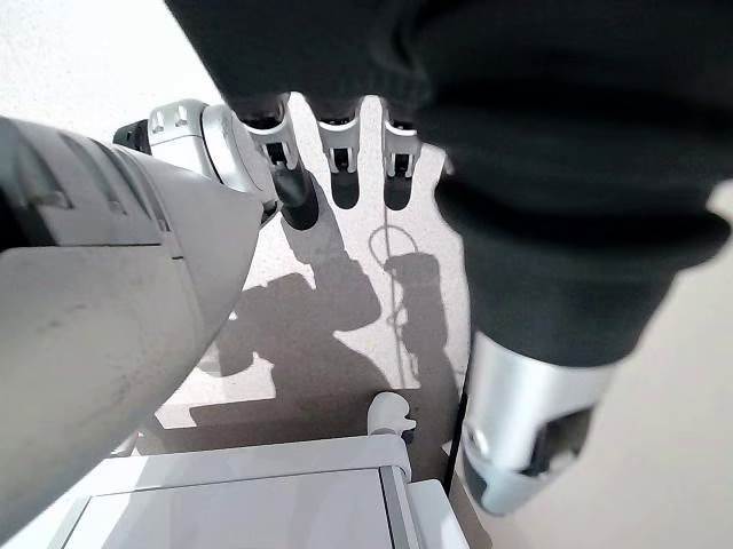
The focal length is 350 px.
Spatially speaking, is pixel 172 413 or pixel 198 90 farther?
pixel 172 413

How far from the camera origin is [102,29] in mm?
513

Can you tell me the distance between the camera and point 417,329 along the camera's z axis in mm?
743

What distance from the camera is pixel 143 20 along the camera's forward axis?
0.51 meters

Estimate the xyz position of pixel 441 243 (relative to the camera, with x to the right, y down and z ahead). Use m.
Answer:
(0.162, -0.113, 0.693)

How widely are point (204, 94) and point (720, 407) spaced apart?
2.427 ft

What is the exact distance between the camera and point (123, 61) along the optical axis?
52.8 centimetres

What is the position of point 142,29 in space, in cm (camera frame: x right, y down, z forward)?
(-31.4, -39.2, 51.7)

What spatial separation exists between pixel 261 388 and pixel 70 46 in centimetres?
64.9

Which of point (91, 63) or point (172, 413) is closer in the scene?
point (91, 63)

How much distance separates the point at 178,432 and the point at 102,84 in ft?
2.21

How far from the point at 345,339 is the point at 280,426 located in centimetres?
26.1

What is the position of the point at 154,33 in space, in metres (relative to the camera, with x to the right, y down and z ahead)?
(-0.299, -0.387, 0.521)

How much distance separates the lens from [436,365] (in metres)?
0.77

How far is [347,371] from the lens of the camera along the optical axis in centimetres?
76.4

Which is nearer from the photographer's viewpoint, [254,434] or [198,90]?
[198,90]

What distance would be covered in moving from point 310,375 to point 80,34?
671mm

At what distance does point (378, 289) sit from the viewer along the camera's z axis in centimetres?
71.2

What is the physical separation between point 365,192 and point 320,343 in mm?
320

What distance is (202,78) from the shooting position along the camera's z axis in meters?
0.54

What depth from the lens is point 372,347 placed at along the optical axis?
0.75 m
